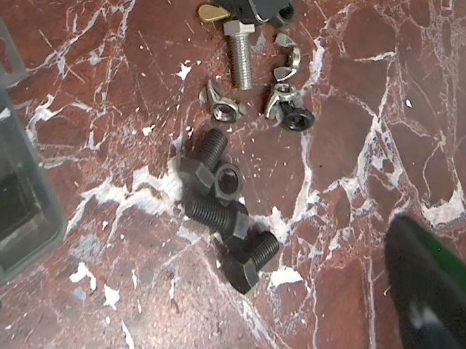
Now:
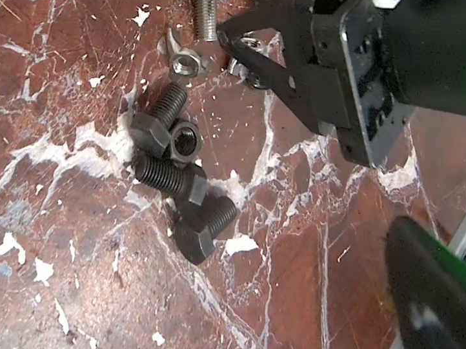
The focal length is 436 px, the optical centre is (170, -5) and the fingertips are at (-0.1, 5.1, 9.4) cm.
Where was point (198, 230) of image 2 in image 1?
[243, 262]
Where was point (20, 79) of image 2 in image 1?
[86, 131]
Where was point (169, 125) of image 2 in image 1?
[212, 167]
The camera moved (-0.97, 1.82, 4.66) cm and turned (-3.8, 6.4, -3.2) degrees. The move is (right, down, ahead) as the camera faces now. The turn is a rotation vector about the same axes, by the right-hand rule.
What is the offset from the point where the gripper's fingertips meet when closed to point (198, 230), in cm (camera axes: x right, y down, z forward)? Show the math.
In image 1: (243, 262)
Lens distortion: small, but non-square pixels can throw off triangulation
Depth by eye ≈ 25.2 cm
Right of the camera ≈ 1.6 cm
Down from the camera ≈ 12.7 cm
Offset = (right, down, depth) − fingertips = (1.6, 12.7, 25.2) − (-0.1, 5.1, 9.4) = (1.7, 7.6, 15.8) cm
Between the fingers? no
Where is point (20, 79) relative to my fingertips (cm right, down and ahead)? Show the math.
In image 1: (86, 131)
Lens distortion: small, but non-square pixels can throw off triangulation
Depth by eye ≈ 23.8 cm
Right of the camera ≈ -8.2 cm
Down from the camera ≈ 4.3 cm
Offset = (right, down, depth) − fingertips = (-8.2, 4.3, 23.8) − (-0.1, 5.1, 9.4) = (-8.1, -0.8, 14.4) cm
Between the fingers? no
